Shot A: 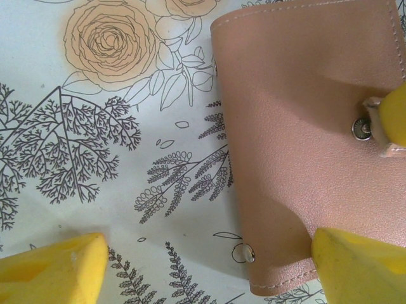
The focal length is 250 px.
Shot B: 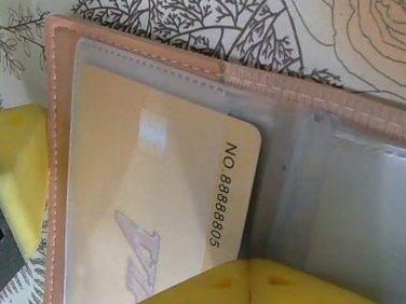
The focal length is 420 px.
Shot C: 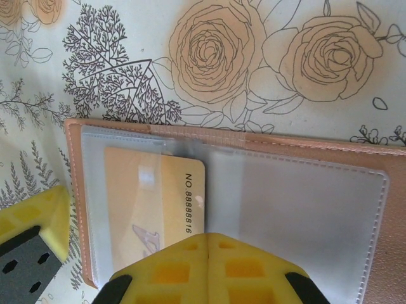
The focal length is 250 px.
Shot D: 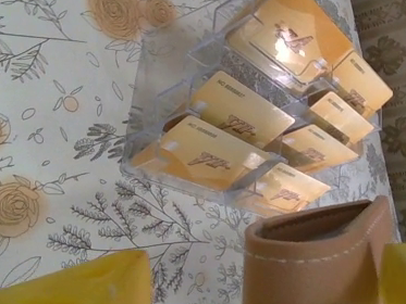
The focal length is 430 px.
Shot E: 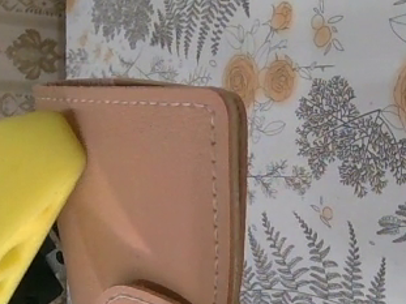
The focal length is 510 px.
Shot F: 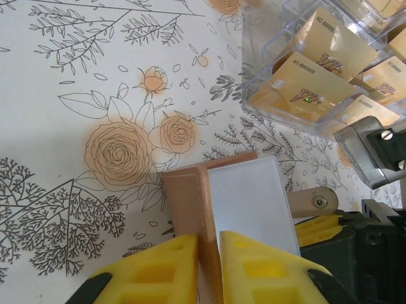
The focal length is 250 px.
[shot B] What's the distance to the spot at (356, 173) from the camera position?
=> approximately 8.0 cm
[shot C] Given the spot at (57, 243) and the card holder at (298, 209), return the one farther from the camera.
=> the spot at (57, 243)
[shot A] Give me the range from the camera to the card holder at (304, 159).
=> approximately 9.1 cm
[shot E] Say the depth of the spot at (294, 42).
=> approximately 31.4 cm
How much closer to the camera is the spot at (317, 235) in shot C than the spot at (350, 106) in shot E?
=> 19.2 cm
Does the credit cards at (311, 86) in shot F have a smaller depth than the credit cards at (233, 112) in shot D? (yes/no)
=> yes
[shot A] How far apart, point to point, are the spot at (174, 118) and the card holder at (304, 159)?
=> approximately 5.3 cm
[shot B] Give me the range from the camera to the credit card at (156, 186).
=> approximately 10.8 cm
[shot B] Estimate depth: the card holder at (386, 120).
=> approximately 7.4 cm
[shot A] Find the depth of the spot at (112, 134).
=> approximately 10.0 cm
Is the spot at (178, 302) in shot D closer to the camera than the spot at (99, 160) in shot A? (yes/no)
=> no
